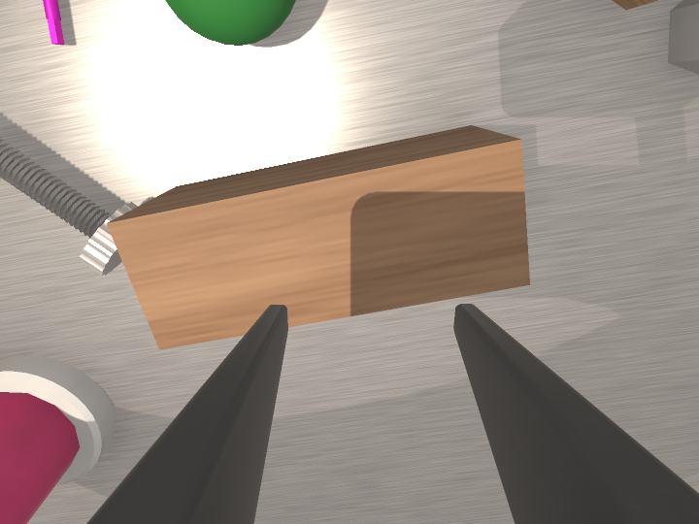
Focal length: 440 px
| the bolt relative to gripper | Left 14.3 centimetres; up 0.5 centimetres; forward 10.0 centimetres |
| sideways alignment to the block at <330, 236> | Left 1.3 centimetres |
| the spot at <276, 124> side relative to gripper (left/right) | Left |
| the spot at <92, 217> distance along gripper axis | 10.3 centimetres |
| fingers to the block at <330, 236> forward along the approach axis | 5.5 centimetres |
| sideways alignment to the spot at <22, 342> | Left 20.6 centimetres |
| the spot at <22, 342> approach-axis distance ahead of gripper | 12.7 centimetres |
